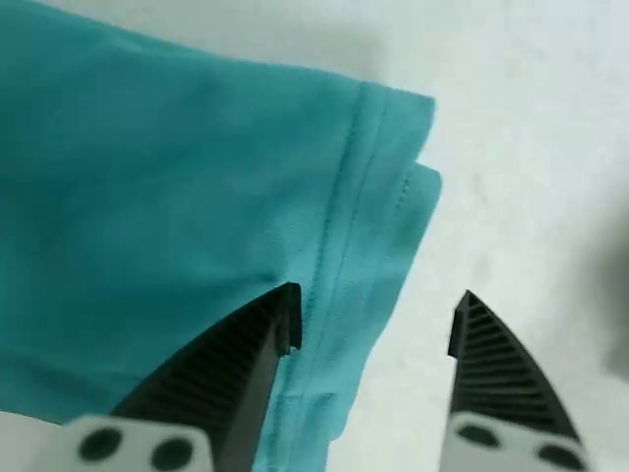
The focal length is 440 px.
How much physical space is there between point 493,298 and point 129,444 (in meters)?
0.14

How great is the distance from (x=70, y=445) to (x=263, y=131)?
0.301ft

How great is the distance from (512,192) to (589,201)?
2.6cm

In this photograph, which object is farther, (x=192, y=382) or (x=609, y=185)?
(x=609, y=185)

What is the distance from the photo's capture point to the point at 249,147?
0.436ft

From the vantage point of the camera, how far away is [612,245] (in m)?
0.16

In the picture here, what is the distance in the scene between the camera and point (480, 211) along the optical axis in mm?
155

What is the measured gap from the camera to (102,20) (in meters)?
0.14

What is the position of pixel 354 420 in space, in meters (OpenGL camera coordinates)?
(0.012, -0.080, -0.194)

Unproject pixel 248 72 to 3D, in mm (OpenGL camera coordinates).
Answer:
(-22, 47, -127)

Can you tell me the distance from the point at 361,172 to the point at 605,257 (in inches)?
3.77

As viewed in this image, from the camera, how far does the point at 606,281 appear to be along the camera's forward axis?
16.3 cm

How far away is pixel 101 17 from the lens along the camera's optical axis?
13.7cm

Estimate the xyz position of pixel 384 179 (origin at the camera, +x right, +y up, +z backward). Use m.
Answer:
(0.019, 0.018, -0.143)

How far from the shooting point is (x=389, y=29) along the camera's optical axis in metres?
0.14

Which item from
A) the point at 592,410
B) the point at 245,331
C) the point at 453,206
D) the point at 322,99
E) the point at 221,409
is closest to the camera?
the point at 221,409

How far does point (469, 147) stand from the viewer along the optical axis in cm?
14.8

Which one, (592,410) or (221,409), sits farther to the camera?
(592,410)

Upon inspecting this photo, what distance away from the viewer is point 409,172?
0.475 ft

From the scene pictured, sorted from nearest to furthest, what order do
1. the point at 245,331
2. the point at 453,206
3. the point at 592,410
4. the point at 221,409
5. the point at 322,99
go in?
1. the point at 221,409
2. the point at 245,331
3. the point at 322,99
4. the point at 453,206
5. the point at 592,410

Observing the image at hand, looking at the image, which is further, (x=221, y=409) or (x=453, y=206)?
(x=453, y=206)

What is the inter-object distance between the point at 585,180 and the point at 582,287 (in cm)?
4.1

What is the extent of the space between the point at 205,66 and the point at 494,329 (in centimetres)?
10.5
